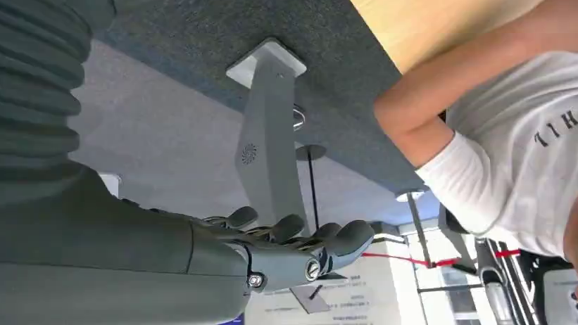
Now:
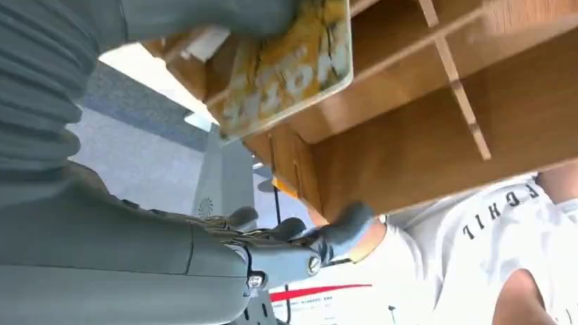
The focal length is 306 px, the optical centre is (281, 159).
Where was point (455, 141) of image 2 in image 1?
out of view
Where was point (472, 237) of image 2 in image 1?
[545, 144]
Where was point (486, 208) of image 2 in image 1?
[559, 117]
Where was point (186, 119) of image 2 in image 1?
[228, 73]
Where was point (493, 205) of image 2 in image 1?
[567, 113]
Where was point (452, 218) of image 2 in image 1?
[523, 125]
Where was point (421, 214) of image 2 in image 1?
[488, 123]
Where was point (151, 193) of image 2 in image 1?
[188, 157]
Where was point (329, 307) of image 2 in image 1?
[357, 285]
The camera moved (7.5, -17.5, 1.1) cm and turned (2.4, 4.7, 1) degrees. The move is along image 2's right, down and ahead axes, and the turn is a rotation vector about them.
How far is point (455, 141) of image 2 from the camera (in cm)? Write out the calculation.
In image 1: out of view, so can't triangulate
Depth ≈ 16.4 cm
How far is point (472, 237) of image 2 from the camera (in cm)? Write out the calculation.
In image 1: (545, 144)
Lens distortion: small
With the camera's turn undone = (545, 144) rotated by (-2.4, -4.7, -1) degrees = (504, 153)
Parallax in y = 153 − 237 = -84 px
Pixels from centre = 153 − 159 = -6 px
Depth = (focal length × move down − pixels from centre × move ahead) / parallax = (306 × (-17.5) − (-6) × 1.1) / (-84) = (-5355 − (-6.6)) / (-84) = -5348.4 / (-84) = 63.7 cm
